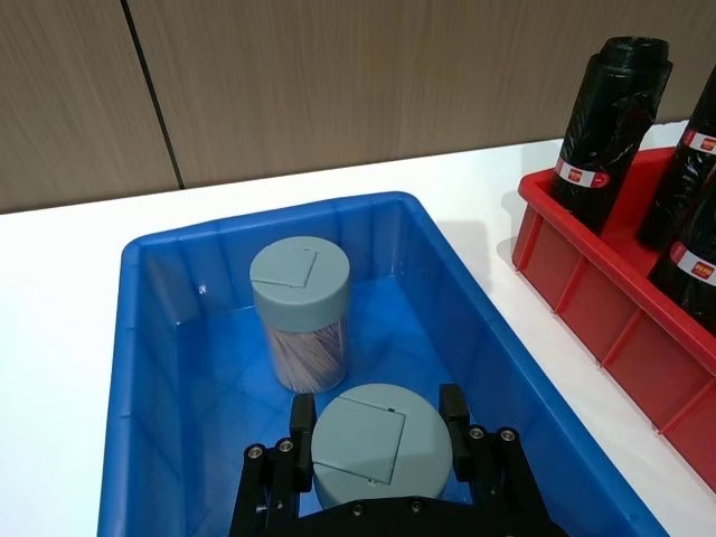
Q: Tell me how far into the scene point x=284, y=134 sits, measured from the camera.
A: about 415 millimeters
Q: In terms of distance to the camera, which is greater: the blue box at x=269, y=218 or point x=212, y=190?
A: point x=212, y=190
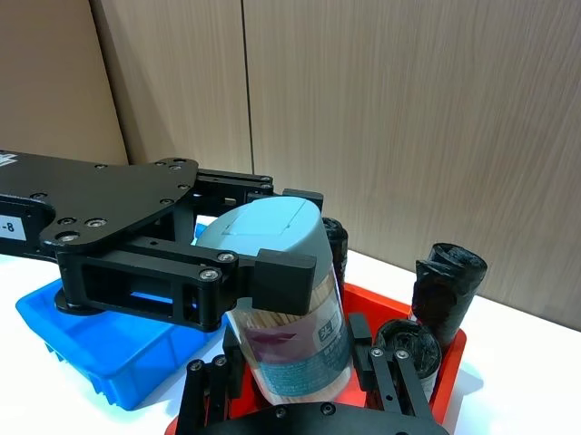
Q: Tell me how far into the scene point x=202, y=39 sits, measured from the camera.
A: about 615 millimeters
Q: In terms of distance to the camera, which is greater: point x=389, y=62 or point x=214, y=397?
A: point x=389, y=62
